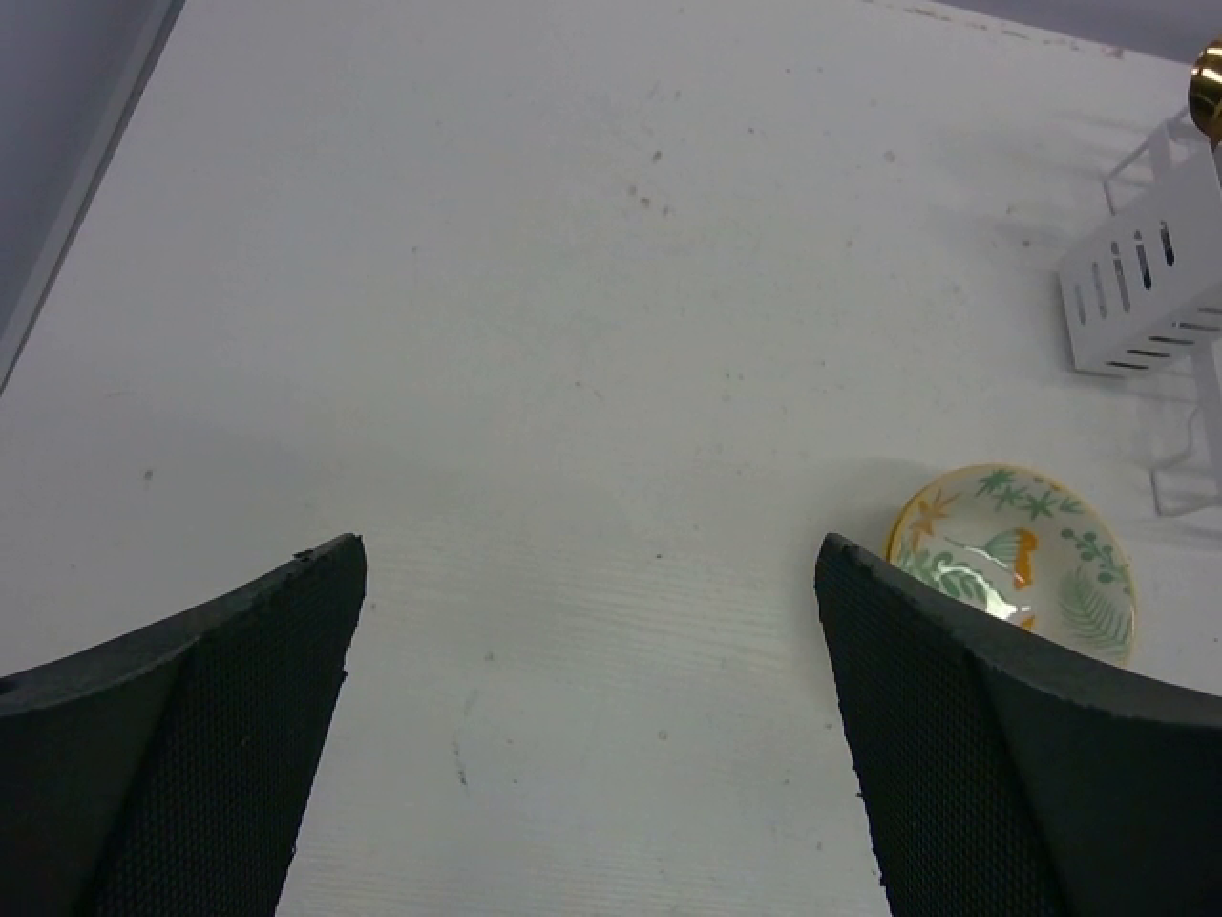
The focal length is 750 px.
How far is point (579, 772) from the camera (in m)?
0.35
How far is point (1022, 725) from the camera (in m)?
0.07
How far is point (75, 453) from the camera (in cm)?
36.4
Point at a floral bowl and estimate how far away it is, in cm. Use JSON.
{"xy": [999, 535], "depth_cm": 38.8}
